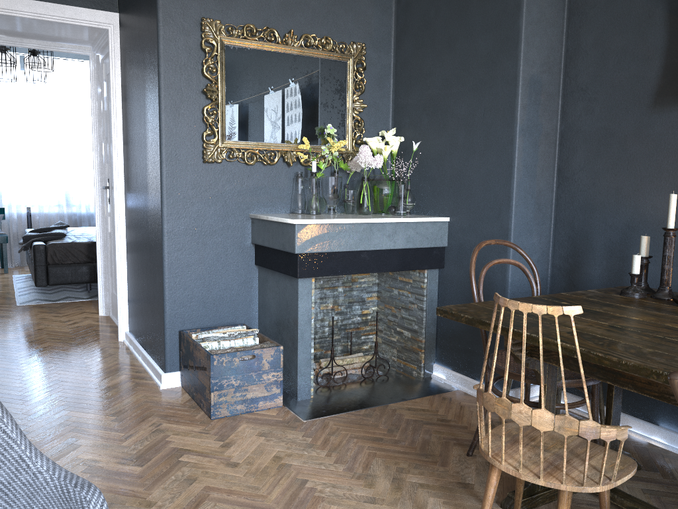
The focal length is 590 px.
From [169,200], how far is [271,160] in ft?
2.12

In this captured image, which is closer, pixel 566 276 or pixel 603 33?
pixel 603 33

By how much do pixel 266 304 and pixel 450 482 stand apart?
1552 millimetres

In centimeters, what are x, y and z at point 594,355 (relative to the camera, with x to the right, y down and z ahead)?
(66, 24, 152)

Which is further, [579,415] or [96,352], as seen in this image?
[96,352]

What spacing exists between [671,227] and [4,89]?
805 cm

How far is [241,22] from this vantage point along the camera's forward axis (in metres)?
3.29

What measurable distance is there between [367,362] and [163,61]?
81.6 inches

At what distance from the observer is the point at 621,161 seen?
278 cm

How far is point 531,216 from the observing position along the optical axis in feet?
10.0

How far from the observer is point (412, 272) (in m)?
3.57

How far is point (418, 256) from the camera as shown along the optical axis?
3.37 meters

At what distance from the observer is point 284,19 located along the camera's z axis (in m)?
3.41

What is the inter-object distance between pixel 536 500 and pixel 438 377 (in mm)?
1415

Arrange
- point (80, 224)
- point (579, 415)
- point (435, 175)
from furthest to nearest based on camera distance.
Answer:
point (80, 224)
point (435, 175)
point (579, 415)

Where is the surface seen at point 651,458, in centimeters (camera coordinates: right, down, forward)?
(134, 84, 252)

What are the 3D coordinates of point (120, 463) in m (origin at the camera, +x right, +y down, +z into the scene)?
(-0.89, 0.82, 2.40)

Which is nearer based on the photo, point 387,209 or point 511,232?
point 511,232

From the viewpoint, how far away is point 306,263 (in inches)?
119

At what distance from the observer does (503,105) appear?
118 inches

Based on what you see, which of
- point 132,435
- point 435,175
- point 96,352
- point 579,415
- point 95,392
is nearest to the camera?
point 132,435

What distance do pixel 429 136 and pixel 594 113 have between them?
0.96 meters

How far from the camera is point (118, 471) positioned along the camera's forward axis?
2.33 m
